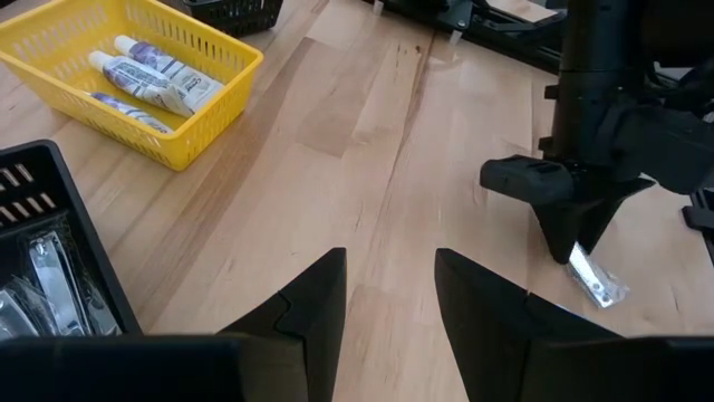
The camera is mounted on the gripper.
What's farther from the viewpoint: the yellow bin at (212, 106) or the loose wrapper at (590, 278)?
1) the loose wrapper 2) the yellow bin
1)
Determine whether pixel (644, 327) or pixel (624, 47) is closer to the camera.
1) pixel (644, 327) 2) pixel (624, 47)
2)
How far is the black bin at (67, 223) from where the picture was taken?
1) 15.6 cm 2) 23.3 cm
2)
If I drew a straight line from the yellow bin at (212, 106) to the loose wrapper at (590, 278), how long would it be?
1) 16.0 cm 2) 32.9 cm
2)
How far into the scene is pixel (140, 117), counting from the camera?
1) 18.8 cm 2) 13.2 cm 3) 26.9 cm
3)
